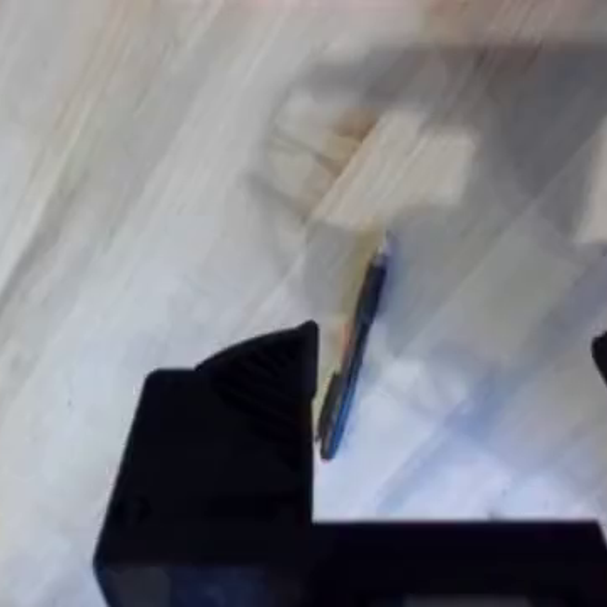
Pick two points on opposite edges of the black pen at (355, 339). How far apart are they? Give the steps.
Physical size ≈ 14.0 cm
Opposite edges: (322, 457), (386, 233)
Size in the image = √((386 − 322)² + (457 − 233)²) = 233 px
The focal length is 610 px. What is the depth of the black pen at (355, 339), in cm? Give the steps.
Depth = focal length × physical size / size in the image = 610 × 14.0 / 233 = 36.7 cm
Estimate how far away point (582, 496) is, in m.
0.357
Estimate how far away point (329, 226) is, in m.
0.348
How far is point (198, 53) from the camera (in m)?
0.342
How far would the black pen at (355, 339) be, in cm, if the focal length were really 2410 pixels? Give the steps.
Depth = focal length × physical size / size in the image = 2410 × 14.0 / 233 = 144.8 cm
